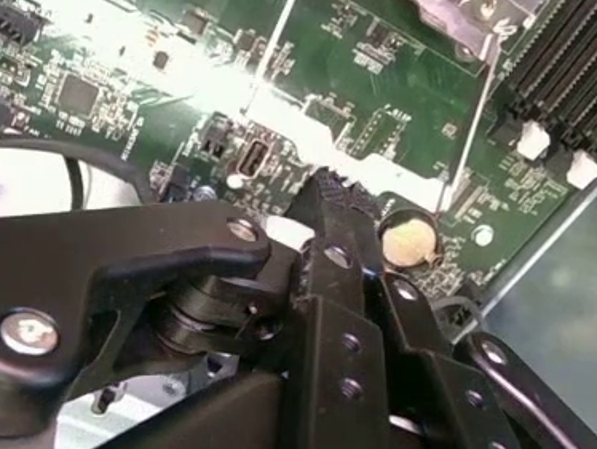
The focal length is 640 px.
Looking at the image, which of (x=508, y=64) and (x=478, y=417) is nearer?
(x=478, y=417)

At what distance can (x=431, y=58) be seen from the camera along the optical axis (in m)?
0.199

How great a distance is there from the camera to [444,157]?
8.49 inches

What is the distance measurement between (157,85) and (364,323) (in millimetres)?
130

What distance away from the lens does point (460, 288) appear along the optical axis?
243 millimetres

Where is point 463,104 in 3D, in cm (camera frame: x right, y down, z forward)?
(5.3, -3.8, 20.6)

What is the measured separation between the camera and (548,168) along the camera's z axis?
199mm

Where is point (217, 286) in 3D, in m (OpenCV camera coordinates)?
(-0.014, 0.011, 0.112)

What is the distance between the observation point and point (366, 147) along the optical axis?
0.702 feet

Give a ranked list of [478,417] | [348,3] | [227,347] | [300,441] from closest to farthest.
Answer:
[300,441] → [478,417] → [227,347] → [348,3]

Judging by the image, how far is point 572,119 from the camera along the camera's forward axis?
0.670 feet

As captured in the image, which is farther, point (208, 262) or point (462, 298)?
point (462, 298)

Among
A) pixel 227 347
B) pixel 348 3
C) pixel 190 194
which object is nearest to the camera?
pixel 227 347

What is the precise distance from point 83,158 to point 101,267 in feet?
0.433

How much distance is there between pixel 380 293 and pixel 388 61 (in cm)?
9.5

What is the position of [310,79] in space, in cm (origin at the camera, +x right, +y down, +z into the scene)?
(0.4, -4.6, 20.2)

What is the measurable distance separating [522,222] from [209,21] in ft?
0.421

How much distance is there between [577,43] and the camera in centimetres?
19.3

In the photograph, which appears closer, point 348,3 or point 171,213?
point 171,213

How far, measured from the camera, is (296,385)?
81 mm

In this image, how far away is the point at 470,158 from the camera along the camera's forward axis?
216 mm

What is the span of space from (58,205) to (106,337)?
0.160m
